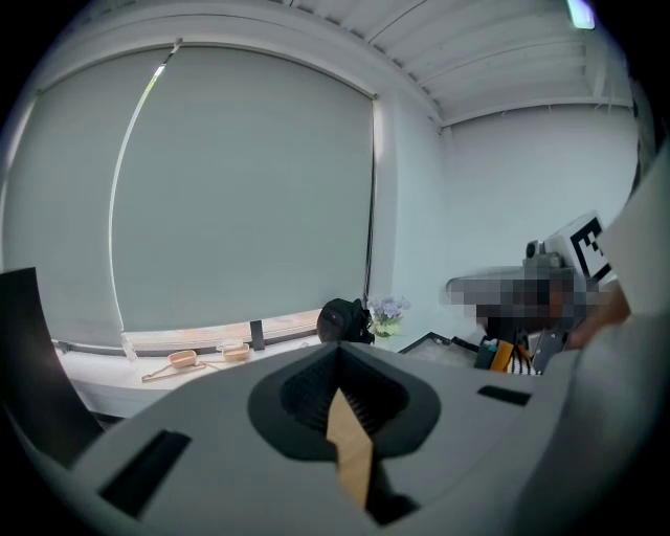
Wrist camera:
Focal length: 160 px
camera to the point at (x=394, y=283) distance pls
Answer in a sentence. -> Seen from the camera, the point at (x=394, y=283) lies at a depth of 115.9 centimeters.
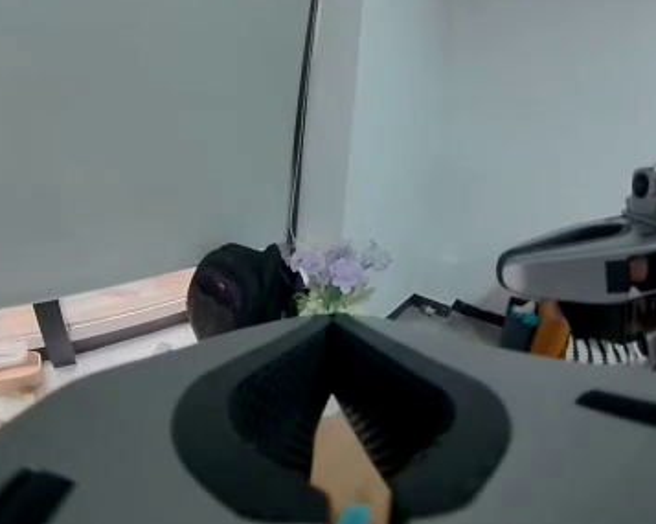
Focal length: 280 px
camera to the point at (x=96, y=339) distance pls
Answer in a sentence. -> Seen from the camera, the point at (x=96, y=339) lies at a depth of 75.6 centimeters.
